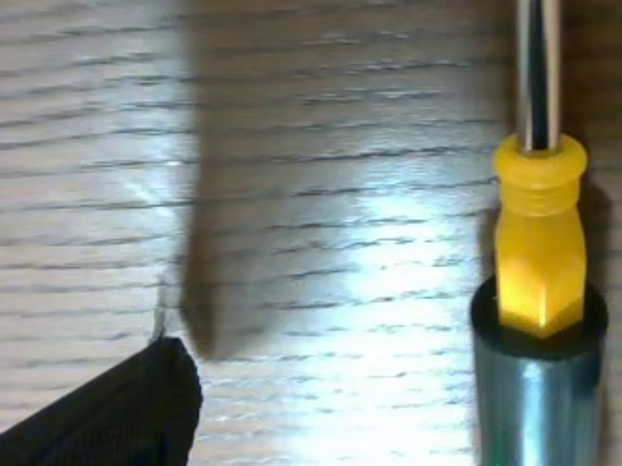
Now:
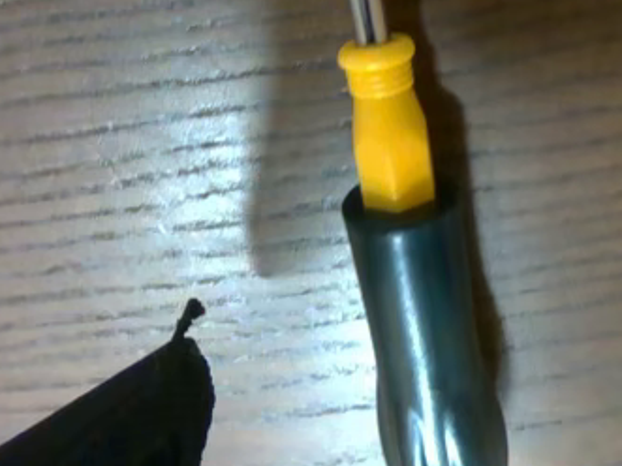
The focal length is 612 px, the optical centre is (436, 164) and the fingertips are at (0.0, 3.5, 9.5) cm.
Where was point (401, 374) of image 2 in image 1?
out of view
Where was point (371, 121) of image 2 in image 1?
[526, 241]
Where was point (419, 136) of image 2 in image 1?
[577, 258]
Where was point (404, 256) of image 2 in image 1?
[541, 385]
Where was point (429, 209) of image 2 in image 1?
[576, 335]
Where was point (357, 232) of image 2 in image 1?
[484, 345]
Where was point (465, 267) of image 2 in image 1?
[596, 387]
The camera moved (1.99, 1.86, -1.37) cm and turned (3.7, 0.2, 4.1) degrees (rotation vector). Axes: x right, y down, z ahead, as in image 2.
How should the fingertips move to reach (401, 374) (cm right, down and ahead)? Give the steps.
In image 1: out of view, so can't triangulate
Depth ≈ 10.0 cm
Right of the camera = (x - centre x) × depth / focal length = (401 - 436) × 10.0 / 612 = -0.6 cm
Down from the camera = (y - centre y) × depth / focal length = (374 - 164) × 10.0 / 612 = 3.4 cm
From the fingertips = (right, down, depth) - fingertips = (-0.6, 3.4, 10.0) - (0.0, 3.5, 9.5) = (-0.6, -0.1, 0.5) cm
Between the fingers? yes
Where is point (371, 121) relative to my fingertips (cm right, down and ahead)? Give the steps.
In image 1: (526, 241)
Lens distortion: small
With the camera's turn undone = (526, 241) rotated by (-3.7, -0.2, -4.1) degrees = (531, 275)
Parallax in x = 531 - 371 = 160 px
Pixels from centre = 531 - 436 = 95 px
Depth = (focal length × move right - pixels from centre × move ahead) / parallax = (612 × 1.99 - 95 × (-1.37)) / 160 = (1217.88 - (-130.15)) / 160 = 1348.03 / 160 = 8.4 cm
Right of the camera = (x - centre x) × depth / focal length = (371 - 436) × 8.4 / 612 = -0.9 cm
Down from the camera = (y - centre y) × depth / focal length = (121 - 164) × 8.4 / 612 = -0.6 cm
From the fingertips = (right, down, depth) - fingertips = (-0.9, -0.6, 8.4) - (0.0, 3.5, 9.5) = (-0.9, -4.1, -1.1) cm
Between the fingers? no
